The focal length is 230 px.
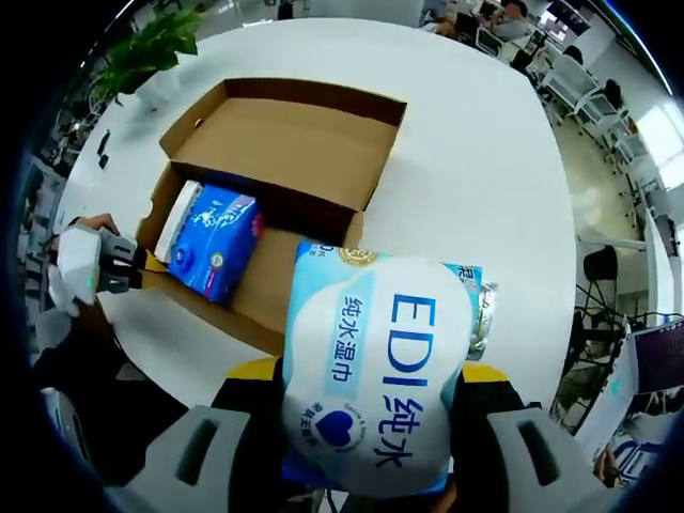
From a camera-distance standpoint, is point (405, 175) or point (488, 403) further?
point (405, 175)

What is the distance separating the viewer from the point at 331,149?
234 mm

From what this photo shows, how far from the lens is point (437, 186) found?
0.32 metres

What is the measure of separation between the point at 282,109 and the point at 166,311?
1.190 feet

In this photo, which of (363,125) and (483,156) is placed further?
(483,156)

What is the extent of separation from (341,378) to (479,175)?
1.254 ft

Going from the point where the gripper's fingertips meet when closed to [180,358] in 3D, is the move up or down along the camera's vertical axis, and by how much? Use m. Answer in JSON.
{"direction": "down", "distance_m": 0.099}

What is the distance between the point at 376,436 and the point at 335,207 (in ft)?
0.64

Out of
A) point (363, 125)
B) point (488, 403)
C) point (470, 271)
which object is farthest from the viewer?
point (363, 125)

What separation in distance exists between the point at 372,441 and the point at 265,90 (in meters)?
0.40

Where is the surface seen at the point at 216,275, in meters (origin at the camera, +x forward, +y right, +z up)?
(0.224, -0.163, -0.015)

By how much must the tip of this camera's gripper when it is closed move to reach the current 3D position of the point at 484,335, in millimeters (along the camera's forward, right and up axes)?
(152, 174, -51)

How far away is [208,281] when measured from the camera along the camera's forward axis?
0.22 metres

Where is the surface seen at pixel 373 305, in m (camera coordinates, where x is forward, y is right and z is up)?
(0.084, 0.006, -0.016)

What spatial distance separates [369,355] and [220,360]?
290mm

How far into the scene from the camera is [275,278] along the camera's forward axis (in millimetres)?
283

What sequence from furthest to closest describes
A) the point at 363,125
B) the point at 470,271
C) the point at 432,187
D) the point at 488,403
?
1. the point at 432,187
2. the point at 363,125
3. the point at 470,271
4. the point at 488,403

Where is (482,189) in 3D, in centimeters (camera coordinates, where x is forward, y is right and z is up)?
(32.2, 20.9, 12.2)

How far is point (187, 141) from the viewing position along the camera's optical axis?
8.70 inches

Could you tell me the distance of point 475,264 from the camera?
0.30 metres

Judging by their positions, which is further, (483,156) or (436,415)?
(483,156)

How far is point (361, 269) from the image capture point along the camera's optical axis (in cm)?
8.8

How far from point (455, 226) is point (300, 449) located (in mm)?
321

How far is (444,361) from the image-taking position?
78mm

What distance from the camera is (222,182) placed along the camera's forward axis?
235mm

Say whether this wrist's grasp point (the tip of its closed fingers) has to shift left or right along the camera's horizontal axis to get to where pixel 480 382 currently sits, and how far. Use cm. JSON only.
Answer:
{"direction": "right", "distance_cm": 4.1}

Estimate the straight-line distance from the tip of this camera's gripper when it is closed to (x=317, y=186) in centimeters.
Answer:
16.6
